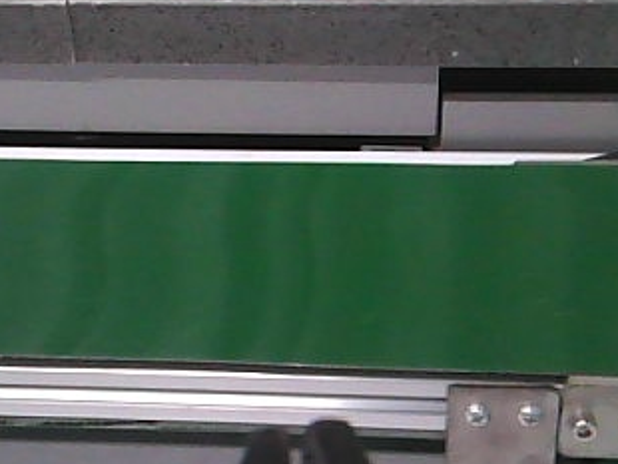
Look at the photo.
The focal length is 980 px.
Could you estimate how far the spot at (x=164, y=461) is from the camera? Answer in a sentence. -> The spot at (x=164, y=461) has a depth from the camera of 37.9 centimetres.
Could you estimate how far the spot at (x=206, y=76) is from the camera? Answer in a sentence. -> The spot at (x=206, y=76) has a depth from the camera of 60.8 centimetres.
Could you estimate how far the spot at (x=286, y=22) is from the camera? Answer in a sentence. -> The spot at (x=286, y=22) has a depth from the camera of 57.4 centimetres.
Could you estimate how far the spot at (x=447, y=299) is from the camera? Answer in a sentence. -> The spot at (x=447, y=299) has a depth from the camera of 34.2 centimetres.
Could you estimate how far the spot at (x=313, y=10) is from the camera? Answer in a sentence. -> The spot at (x=313, y=10) has a depth from the camera of 56.9 centimetres.
